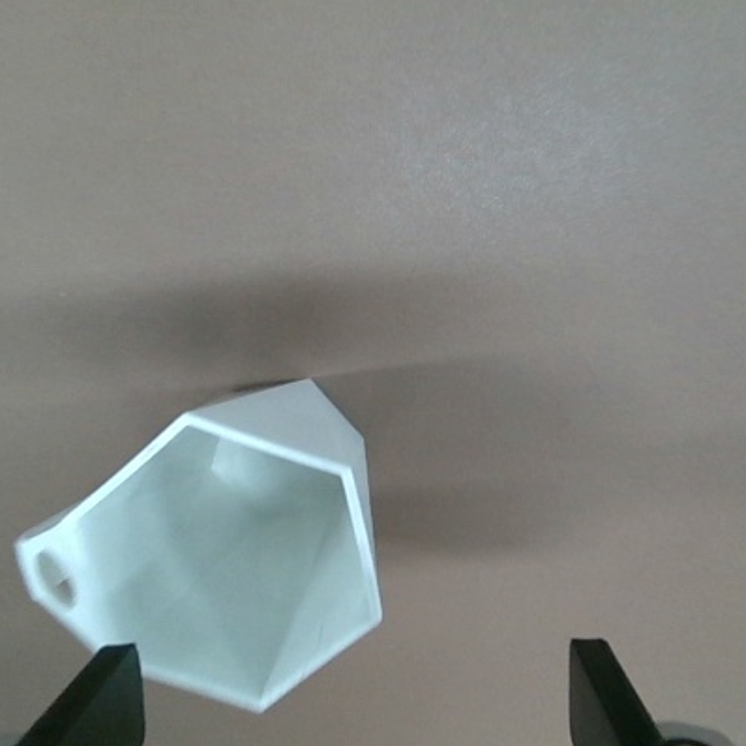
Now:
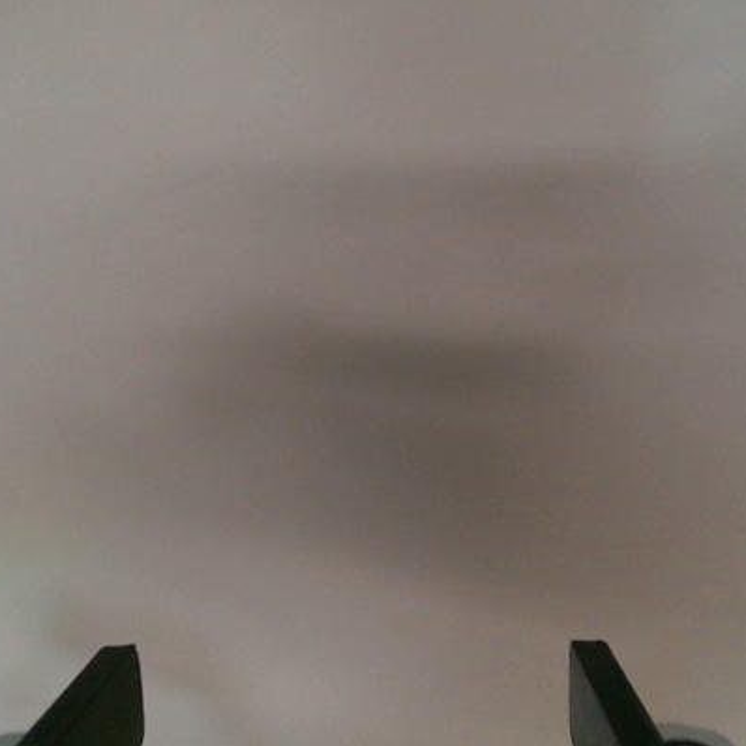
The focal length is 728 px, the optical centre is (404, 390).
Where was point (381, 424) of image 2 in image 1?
out of view
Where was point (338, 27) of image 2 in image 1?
out of view
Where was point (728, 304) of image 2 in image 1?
[23, 486]
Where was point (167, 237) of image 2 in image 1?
out of view
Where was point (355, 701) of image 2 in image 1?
out of view
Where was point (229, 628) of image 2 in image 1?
out of view
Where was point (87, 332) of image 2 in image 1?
out of view
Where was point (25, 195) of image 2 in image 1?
out of view
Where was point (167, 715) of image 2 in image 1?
out of view
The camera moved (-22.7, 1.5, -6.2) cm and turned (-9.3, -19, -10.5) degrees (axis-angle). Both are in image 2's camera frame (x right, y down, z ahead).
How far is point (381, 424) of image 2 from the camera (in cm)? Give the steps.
Same point in image 1: out of view, so can't triangulate
Estimated depth ≈ 50.1 cm
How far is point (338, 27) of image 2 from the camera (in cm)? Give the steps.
Same point in image 1: out of view, so can't triangulate
Estimated depth ≈ 41.7 cm
